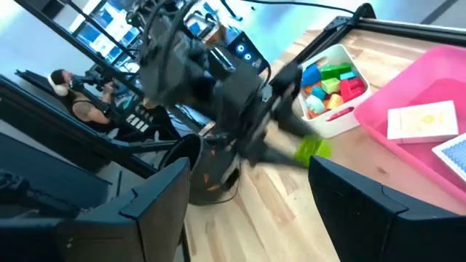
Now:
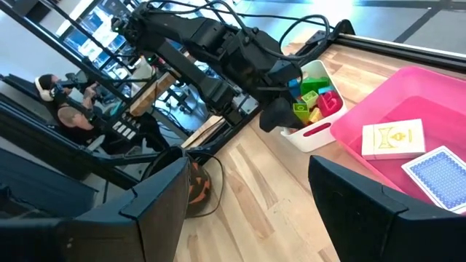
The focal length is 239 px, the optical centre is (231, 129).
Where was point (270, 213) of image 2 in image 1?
[290, 200]
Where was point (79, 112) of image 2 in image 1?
[93, 106]
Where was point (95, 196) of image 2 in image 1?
[108, 188]
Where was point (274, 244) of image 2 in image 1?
[295, 230]
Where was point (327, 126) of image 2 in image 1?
[350, 111]
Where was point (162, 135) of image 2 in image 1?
[174, 127]
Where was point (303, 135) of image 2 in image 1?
[325, 119]
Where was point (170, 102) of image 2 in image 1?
hidden
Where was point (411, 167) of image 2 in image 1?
[443, 149]
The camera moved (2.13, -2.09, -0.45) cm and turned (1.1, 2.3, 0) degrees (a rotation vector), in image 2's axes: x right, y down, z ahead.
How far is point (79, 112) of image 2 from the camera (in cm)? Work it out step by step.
In image 1: (93, 106)
Lens distortion: small
With the camera's turn undone = (93, 106) rotated by (-1.1, -2.3, 0) degrees = (80, 110)
Disparity in y = 110 - 112 = -2 px, too small to triangulate
Depth ~ 179.7 cm
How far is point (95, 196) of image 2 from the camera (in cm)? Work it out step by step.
In image 1: (108, 188)
Lens distortion: small
With the camera's turn undone = (108, 188) rotated by (-1.1, -2.3, 0) degrees = (95, 194)
Disparity in y = 194 - 196 = -2 px, too small to triangulate
Depth ~ 335.1 cm
